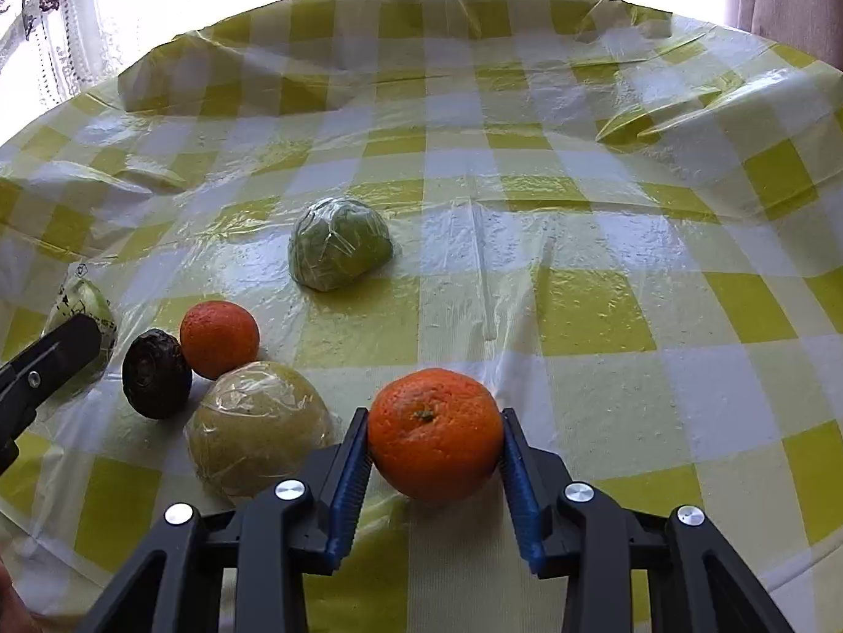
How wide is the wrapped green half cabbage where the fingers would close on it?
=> approximately 0.06 metres
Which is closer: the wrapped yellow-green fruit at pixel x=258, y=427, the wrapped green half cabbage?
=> the wrapped yellow-green fruit
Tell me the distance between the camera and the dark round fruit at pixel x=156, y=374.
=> approximately 0.13 metres
